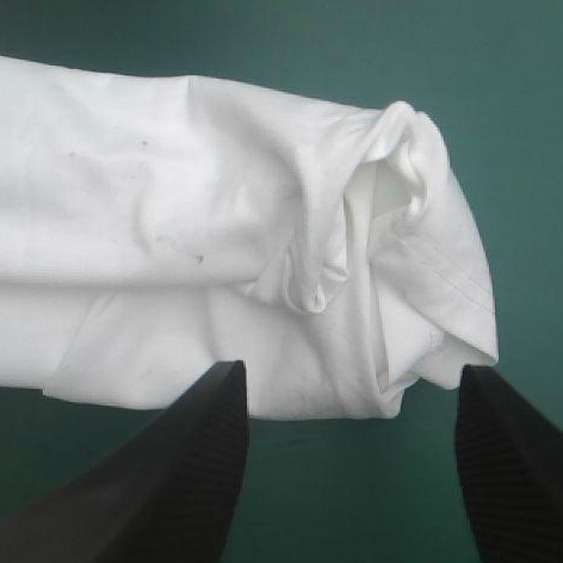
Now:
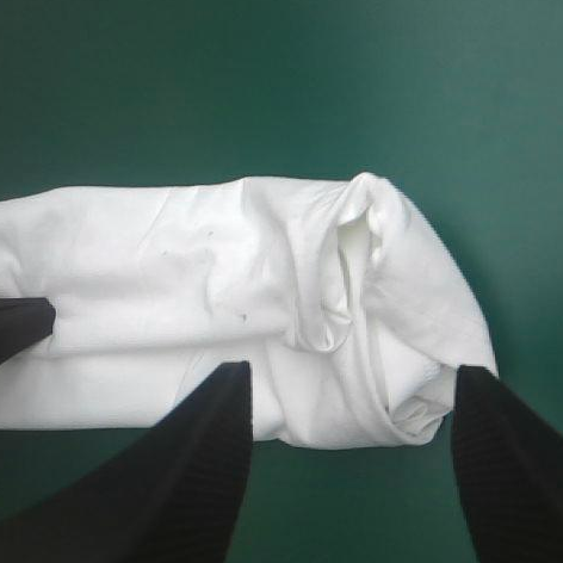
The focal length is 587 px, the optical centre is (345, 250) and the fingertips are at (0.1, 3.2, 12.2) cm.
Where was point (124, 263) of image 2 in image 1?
out of view
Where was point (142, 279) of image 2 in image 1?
[25, 188]
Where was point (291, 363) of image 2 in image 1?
[243, 319]
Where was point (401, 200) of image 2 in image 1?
[442, 142]
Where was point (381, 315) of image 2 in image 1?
[393, 275]
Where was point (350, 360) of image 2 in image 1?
[341, 324]
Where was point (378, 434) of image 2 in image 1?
[358, 409]
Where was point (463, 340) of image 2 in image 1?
[474, 310]
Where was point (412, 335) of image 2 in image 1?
[427, 302]
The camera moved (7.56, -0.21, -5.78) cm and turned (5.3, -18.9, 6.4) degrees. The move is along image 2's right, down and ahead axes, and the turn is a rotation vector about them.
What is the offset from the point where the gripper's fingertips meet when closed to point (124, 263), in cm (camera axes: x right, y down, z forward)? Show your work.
Match in image 1: out of view, so can't triangulate
Estimated depth ≈ 34.8 cm
Right of the camera = (x − centre x) × depth / focal length = (124 − 345) × 34.8 / 587 = -13.1 cm
Down from the camera = (y − centre y) × depth / focal length = (263 − 250) × 34.8 / 587 = 0.8 cm
Offset = (right, down, depth) − fingertips = (-13.1, 0.8, 34.8) − (0.1, 3.2, 12.2) = (-13.2, -2.4, 22.6) cm
Between the fingers? no
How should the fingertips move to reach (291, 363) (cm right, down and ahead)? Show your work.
Match in image 1: (243, 319)
Lens distortion: small
With the camera's turn undone = (243, 319) rotated by (-5.3, 18.9, -6.4) degrees = (450, 375)
Parallax in x = 450 − 291 = 159 px
Pixels from centre = 450 − 345 = 105 px
Depth = (focal length × move right − pixels from centre × move ahead) / parallax = (587 × 7.56 − 105 × (-5.78)) / 159 = (4437.72 − (-606.9)) / 159 = 5044.62 / 159 = 31.7 cm
Right of the camera = (x − centre x) × depth / focal length = (291 − 345) × 31.7 / 587 = -2.9 cm
Down from the camera = (y − centre y) × depth / focal length = (363 − 250) × 31.7 / 587 = 6.1 cm
Offset = (right, down, depth) − fingertips = (-2.9, 6.1, 31.7) − (0.1, 3.2, 12.2) = (-3.0, 2.9, 19.5) cm
Between the fingers? no
